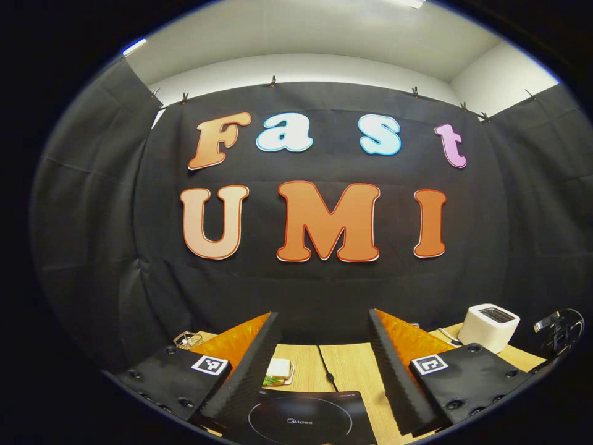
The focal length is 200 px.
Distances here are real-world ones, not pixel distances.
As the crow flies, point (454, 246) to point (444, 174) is 34 cm.
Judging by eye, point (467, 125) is 66 cm from the camera.
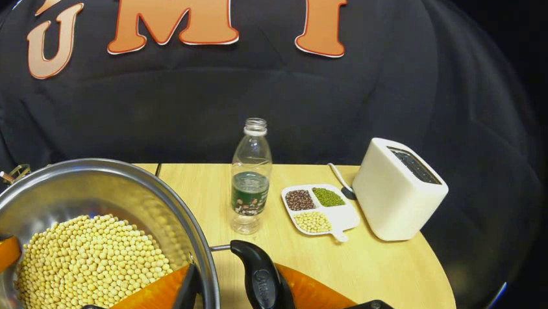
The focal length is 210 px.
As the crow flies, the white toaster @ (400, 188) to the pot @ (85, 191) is 41 cm.
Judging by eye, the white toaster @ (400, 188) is 29 cm from the camera.
